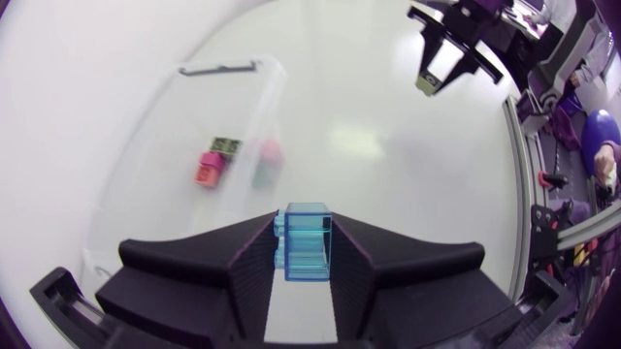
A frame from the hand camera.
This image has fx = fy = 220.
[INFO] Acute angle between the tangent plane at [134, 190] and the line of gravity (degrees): 90
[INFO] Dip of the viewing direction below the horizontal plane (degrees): 67
